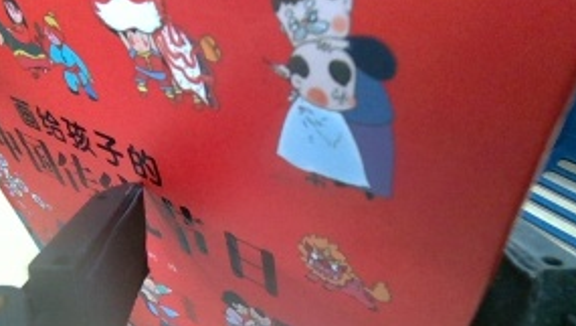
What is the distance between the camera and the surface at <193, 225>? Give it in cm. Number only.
9.7
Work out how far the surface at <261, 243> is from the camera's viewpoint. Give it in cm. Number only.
8.6
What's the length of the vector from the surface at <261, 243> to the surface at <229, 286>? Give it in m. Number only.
0.029
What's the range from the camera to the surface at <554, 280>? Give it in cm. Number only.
7.0
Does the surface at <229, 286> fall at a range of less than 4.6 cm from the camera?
no
